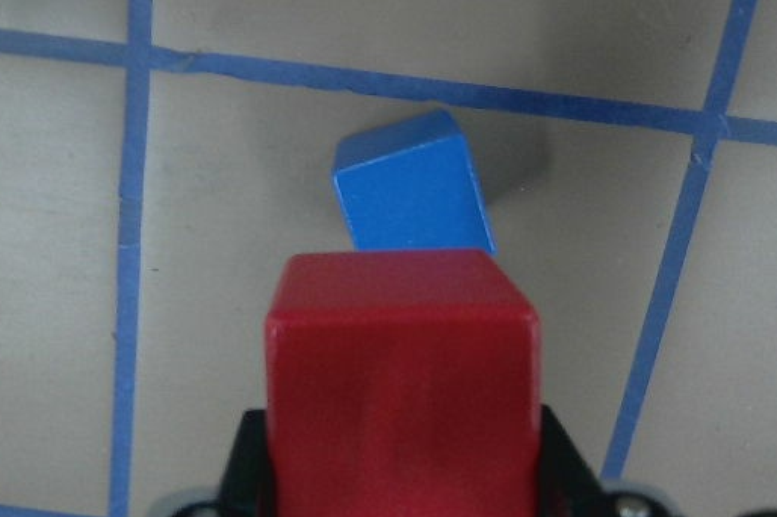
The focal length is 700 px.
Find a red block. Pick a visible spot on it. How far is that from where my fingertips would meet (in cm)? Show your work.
Where the fingertips would meet: at (394, 445), depth ~ 16.0 cm
Red block: at (405, 410), depth ~ 12.8 cm
Ahead = object depth - fingertip depth = 12.8 - 16.0 = -3.2 cm
Right of the fingertips ~ 0.0 cm
Down from the fingertips ~ -1.8 cm
Straight-line distance = sqrt(ahead**2 + right**2 + down**2) = sqrt((-3.2)**2 + 0.0**2 + (-1.8)**2) = 3.7 cm
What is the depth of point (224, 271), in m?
0.314
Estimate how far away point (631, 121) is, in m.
0.291
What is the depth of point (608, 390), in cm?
32.8
